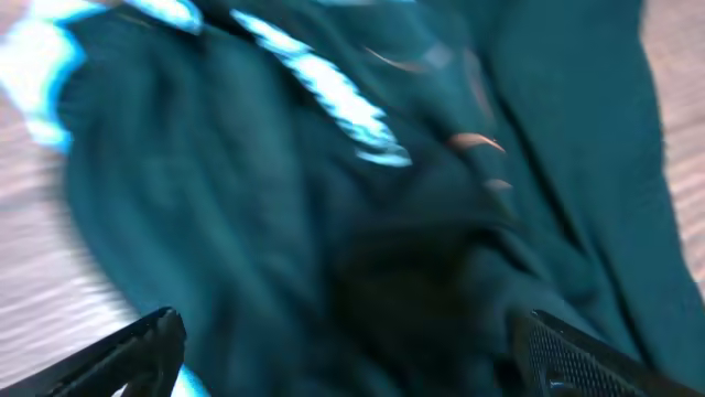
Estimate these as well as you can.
the fabric near x=360, y=185 axial distance ahead of gripper = 3 in
